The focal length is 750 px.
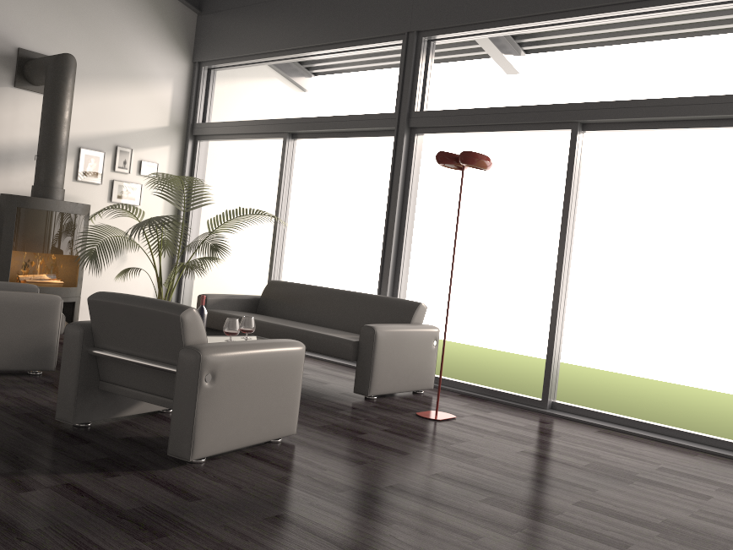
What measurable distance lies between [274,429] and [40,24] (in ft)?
18.1

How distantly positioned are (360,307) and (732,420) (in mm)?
3251

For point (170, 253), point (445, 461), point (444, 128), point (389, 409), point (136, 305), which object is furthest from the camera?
point (170, 253)

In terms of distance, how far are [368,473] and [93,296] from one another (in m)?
1.61

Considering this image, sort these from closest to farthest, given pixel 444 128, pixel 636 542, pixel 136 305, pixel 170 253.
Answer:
pixel 636 542, pixel 136 305, pixel 444 128, pixel 170 253

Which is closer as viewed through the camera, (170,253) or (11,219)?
(11,219)

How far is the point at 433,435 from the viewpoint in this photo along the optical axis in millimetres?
4536

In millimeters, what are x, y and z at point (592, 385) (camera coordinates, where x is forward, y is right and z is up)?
(7442, 2237, -1095)

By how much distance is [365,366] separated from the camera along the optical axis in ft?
17.7

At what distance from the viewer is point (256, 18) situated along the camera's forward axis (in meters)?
8.02

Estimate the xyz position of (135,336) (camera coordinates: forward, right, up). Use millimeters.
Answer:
(3621, -1116, -298)

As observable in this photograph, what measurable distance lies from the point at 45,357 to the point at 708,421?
16.7ft

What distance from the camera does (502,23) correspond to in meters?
6.09

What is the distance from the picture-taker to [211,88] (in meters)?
8.79

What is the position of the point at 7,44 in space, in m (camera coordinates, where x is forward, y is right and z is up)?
(7.13, -3.45, 2.21)

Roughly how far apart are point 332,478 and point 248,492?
47cm

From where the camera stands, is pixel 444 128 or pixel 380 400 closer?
pixel 380 400

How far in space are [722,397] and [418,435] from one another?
456 centimetres

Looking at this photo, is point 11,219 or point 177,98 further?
point 177,98

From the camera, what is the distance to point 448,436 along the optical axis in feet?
15.0

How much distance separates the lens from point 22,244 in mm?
6761

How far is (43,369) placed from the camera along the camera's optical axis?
16.4 ft

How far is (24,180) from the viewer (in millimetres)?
7392
